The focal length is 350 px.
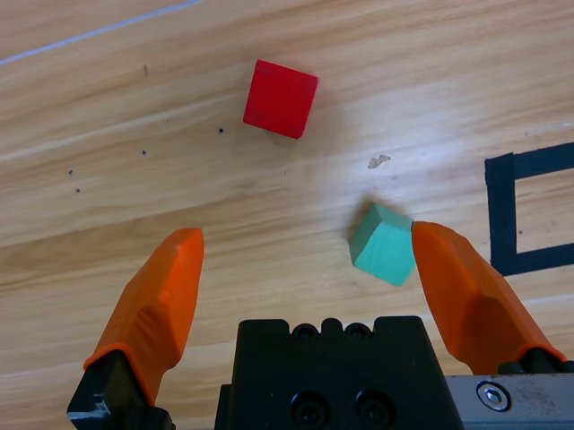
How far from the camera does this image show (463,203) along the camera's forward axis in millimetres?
275

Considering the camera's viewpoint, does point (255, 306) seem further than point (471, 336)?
Yes

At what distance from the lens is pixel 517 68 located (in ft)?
0.783

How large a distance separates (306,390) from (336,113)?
225 mm

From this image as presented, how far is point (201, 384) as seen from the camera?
36.6 cm

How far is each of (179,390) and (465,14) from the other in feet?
1.366

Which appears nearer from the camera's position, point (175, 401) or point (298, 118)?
point (298, 118)

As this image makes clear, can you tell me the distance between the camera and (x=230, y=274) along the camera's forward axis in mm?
316

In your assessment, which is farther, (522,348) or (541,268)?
(541,268)

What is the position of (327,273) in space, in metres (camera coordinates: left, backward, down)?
(-0.036, -0.307, 0.049)

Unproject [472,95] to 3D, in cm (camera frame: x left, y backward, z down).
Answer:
(-13.1, -24.7, -8.7)

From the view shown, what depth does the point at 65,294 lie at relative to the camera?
0.340m

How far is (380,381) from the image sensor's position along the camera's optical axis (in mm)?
67

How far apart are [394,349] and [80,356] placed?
0.397 m

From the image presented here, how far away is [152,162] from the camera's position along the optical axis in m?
0.286

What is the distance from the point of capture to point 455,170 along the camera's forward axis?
10.49 inches

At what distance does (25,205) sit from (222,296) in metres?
0.193
